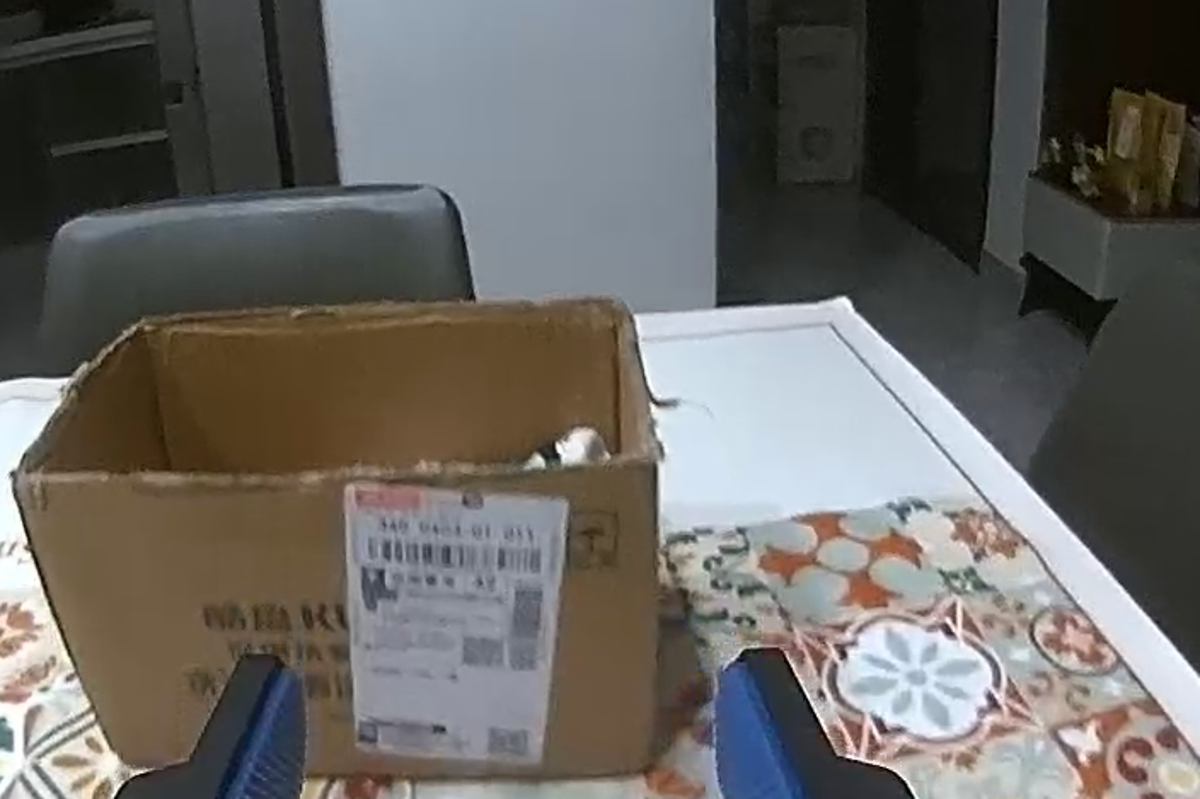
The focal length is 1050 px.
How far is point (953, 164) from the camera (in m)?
2.976
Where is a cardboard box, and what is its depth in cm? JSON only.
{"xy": [324, 491], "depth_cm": 33.9}
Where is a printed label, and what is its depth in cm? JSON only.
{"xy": [457, 576], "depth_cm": 35.3}
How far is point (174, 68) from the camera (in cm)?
170.5
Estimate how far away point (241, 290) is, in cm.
82.5
